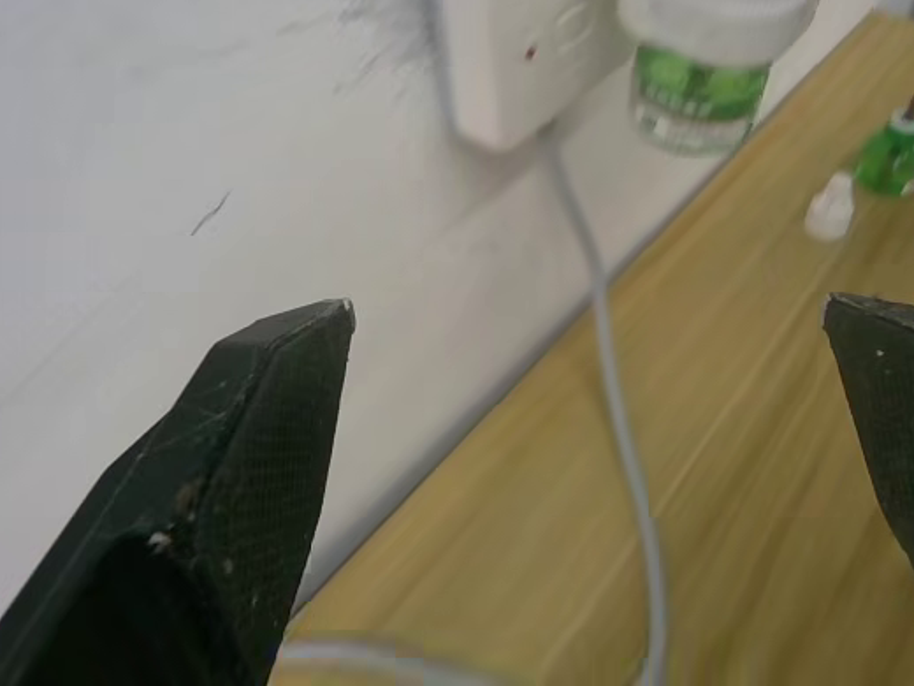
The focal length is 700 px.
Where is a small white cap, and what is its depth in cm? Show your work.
Pixel: (830, 208)
Opposite edges: (820, 240), (843, 170)
Size in the image = √((843 - 820)² + (240 - 170)²) = 74 px
True size ≈ 4.6 cm
Distance from the camera = focal length · true size / size in the image = 700 · 4.6 / 74 = 43.5 cm
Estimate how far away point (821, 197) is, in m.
0.447
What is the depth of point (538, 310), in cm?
38.5
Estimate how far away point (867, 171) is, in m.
0.477
